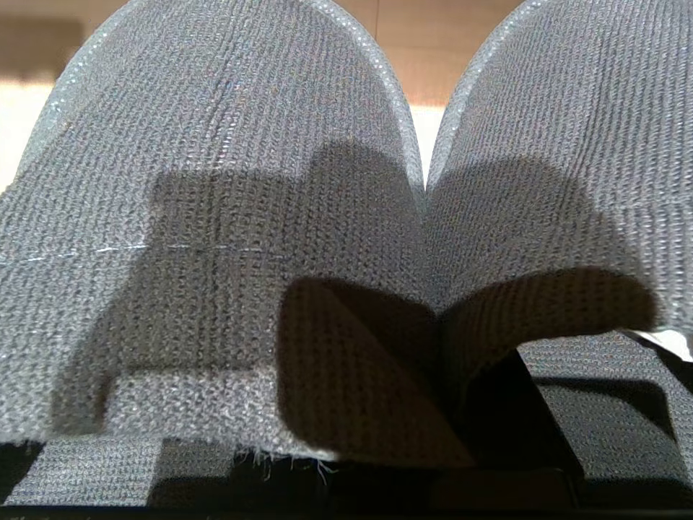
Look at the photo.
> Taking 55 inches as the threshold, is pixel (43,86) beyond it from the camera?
No.
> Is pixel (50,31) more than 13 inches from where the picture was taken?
Yes.
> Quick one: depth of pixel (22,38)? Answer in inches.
Roughly 23.1 inches.
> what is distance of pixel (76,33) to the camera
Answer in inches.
Roughly 22.5 inches.
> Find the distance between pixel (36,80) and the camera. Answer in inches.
Roughly 23.0 inches.
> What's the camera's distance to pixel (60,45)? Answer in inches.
Roughly 22.9 inches.
